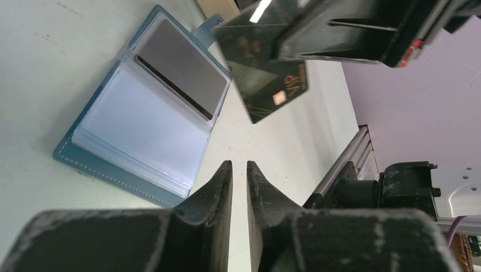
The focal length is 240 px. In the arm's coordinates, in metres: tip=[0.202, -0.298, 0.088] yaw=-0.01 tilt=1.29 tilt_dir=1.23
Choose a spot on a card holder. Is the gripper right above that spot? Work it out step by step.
Card holder: pixel (134, 143)
Going straight down, the gripper lands at: (173, 174)
Gap right in the picture ≈ -0.034 m
Gap up in the picture ≈ 0.020 m
Picture right, in the arm's axes = (cos(yaw), sin(yaw)) = (cos(-0.01), sin(-0.01)) = (1.000, -0.010)
Picture up, in the arm's axes = (-sin(yaw), cos(yaw)) = (0.010, 1.000)
Move = gap right * picture right + gap up * picture up = -0.034 * (1.000, -0.010) + 0.020 * (0.010, 1.000) = (-0.034, 0.020) m
Target = tip + move = (0.202, -0.298) + (-0.034, 0.020) = (0.168, -0.278) m
Distance to move = sqrt((-0.034)^2 + 0.020^2) = 0.039 m
Lined up (within 0.02 m)? 0.039 >= 0.02, so no
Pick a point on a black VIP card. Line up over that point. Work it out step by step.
Black VIP card: pixel (271, 79)
Going straight down, the gripper lands at: (173, 174)
Gap right in the picture ≈ 0.016 m
Gap up in the picture ≈ 0.059 m
Picture right, in the arm's axes = (cos(yaw), sin(yaw)) = (cos(-0.01), sin(-0.01)) = (1.000, -0.010)
Picture up, in the arm's axes = (-sin(yaw), cos(yaw)) = (0.010, 1.000)
Move = gap right * picture right + gap up * picture up = 0.016 * (1.000, -0.010) + 0.059 * (0.010, 1.000) = (0.017, 0.059) m
Target = tip + move = (0.202, -0.298) + (0.017, 0.059) = (0.219, -0.239) m
Distance to move = sqrt(0.017^2 + 0.059^2) = 0.061 m
Already lined up (within 0.02 m)? 0.061 >= 0.02, so no
